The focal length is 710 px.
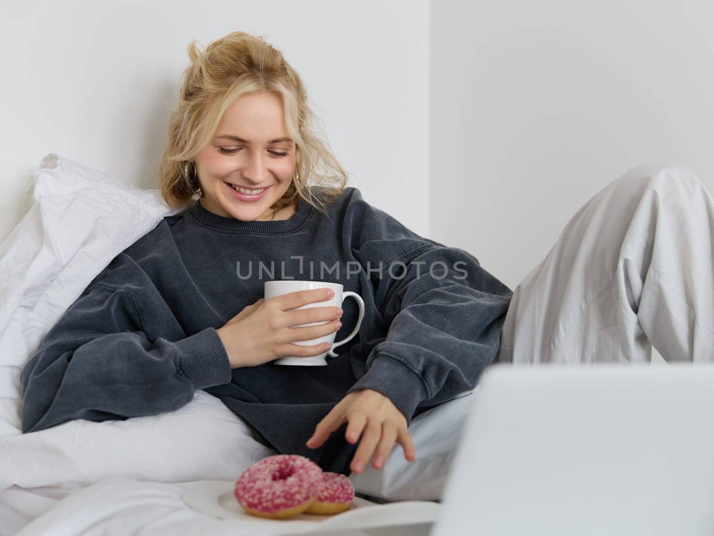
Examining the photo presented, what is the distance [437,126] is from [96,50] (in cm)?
100

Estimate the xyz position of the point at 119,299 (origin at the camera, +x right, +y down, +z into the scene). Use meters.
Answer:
(-0.37, 0.05, 1.09)

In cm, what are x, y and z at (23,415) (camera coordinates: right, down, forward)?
(-45, 20, 95)

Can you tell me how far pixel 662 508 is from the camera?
2.03 feet

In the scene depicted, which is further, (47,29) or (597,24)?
(597,24)

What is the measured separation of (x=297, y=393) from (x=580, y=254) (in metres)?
0.50

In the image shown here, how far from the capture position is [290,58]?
167cm

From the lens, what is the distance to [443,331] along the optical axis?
1.06m

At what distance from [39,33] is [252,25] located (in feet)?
1.70

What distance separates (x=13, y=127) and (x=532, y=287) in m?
0.88

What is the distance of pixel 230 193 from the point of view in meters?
1.27

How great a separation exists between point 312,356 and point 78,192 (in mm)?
456

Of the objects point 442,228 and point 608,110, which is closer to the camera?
point 608,110

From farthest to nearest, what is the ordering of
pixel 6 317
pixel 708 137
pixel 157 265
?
1. pixel 708 137
2. pixel 157 265
3. pixel 6 317

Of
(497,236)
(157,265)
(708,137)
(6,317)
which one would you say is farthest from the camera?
(497,236)

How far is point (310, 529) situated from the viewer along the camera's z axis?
0.62 meters

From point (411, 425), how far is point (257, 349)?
25 cm

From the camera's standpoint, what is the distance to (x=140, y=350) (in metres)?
0.96

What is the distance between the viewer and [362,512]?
0.62m

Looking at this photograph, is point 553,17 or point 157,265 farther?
point 553,17

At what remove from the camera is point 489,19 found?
1879mm

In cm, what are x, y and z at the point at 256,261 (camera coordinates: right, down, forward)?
(-18, -1, 126)

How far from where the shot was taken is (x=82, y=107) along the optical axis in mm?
1266
